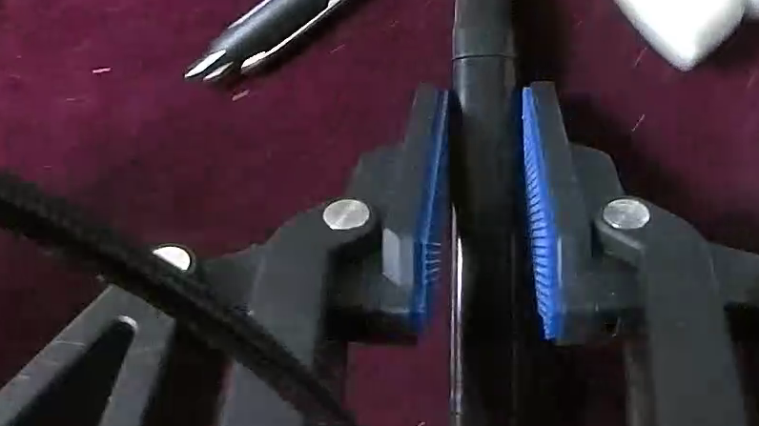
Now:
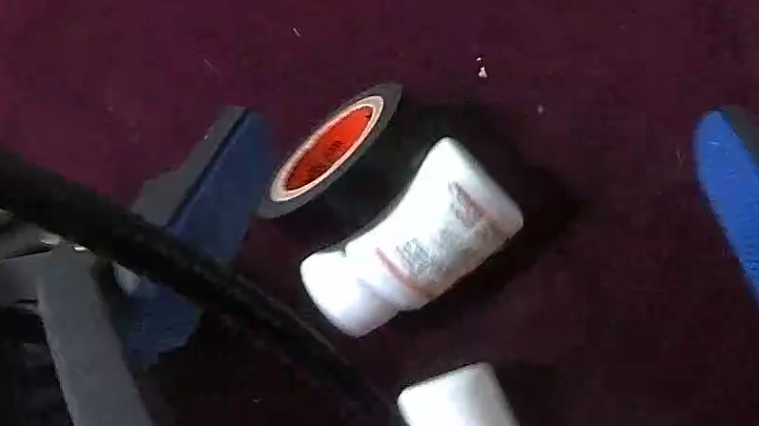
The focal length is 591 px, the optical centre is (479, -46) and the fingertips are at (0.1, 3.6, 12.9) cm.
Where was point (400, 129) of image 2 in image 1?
out of view
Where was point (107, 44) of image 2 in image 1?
out of view
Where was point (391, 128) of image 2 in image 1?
out of view
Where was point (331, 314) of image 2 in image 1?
[649, 30]
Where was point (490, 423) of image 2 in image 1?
out of view
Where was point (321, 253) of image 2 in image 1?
out of view
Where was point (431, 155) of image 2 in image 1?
out of view
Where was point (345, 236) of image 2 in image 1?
out of view
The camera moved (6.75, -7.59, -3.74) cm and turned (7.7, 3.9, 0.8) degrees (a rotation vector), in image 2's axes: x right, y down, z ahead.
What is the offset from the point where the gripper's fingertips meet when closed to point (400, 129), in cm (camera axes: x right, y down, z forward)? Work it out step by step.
In image 1: out of view, so can't triangulate
Estimated depth ≈ 15.8 cm
Right of the camera ≈ -2.2 cm
Down from the camera ≈ 4.9 cm
From the fingertips = (right, down, depth) - fingertips = (-2.2, 4.9, 15.8) - (0.1, 3.6, 12.9) = (-2.3, 1.3, 2.9) cm
Between the fingers? no
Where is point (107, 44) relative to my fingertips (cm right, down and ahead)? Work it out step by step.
In image 1: out of view, so can't triangulate
Estimated depth ≈ 28.3 cm
Right of the camera ≈ -21.0 cm
Down from the camera ≈ 5.1 cm
From the fingertips = (right, down, depth) - fingertips = (-21.0, 5.1, 28.3) - (0.1, 3.6, 12.9) = (-21.1, 1.5, 15.4) cm
Between the fingers? no
